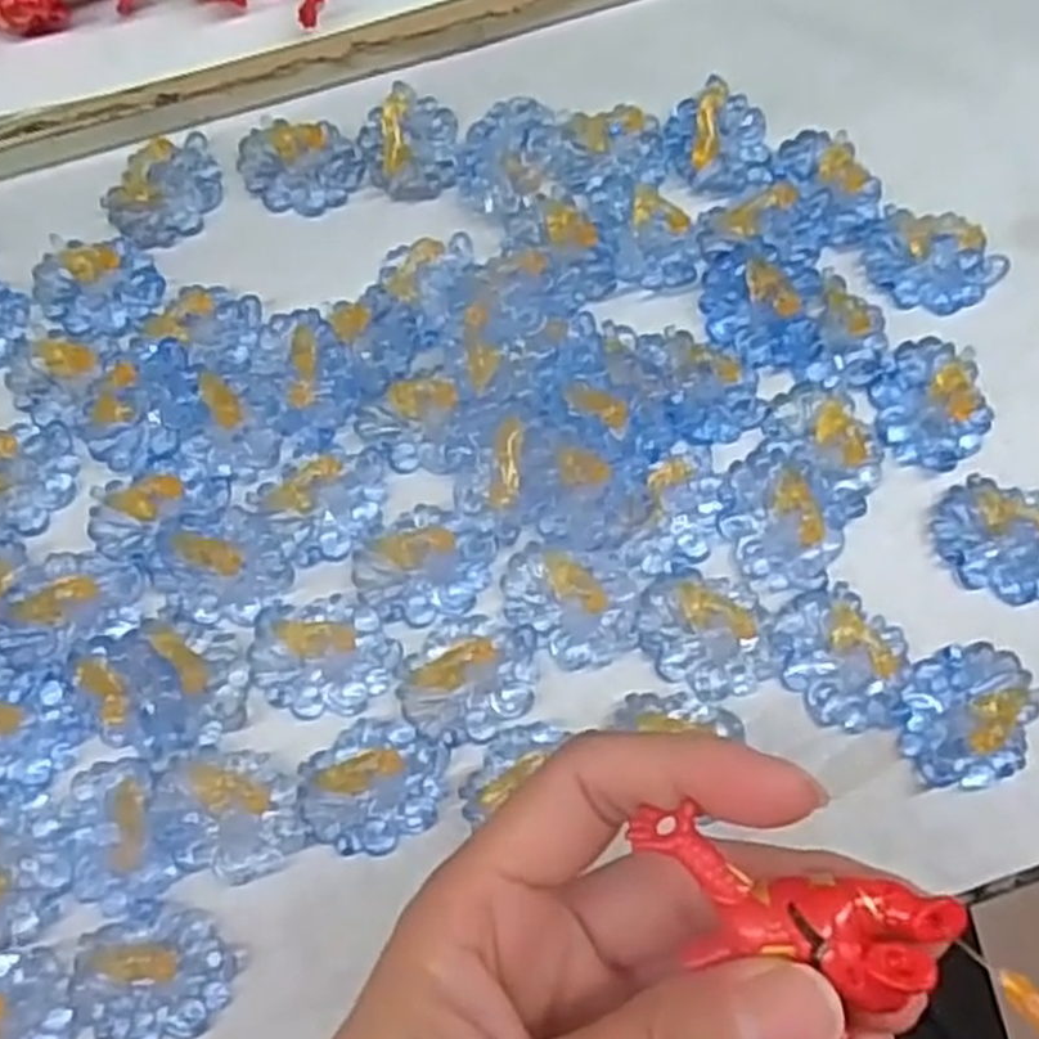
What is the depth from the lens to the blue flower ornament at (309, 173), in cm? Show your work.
Opposite edges: (236, 167), (365, 167)
True size across the view ≈ 3.9 cm
Size in the image = 365 − 236 = 129 px
Focal length ≈ 1010 px
Distance from the camera = focal length × true size / size in the image = 1010 × 3.9 / 129 = 30.5 cm
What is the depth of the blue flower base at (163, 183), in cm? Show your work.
Opposite edges: (103, 198), (222, 198)
True size across the view ≈ 3.6 cm
Size in the image = 222 − 103 = 119 px
Distance from the camera = focal length × true size / size in the image = 1010 × 3.6 / 119 = 30.6 cm
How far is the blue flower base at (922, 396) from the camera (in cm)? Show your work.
Opposite edges: (930, 337), (930, 471)
True size across the view ≈ 3.6 cm
Size in the image = 471 − 337 = 134 px
Distance from the camera = focal length × true size / size in the image = 1010 × 3.6 / 134 = 27.1 cm
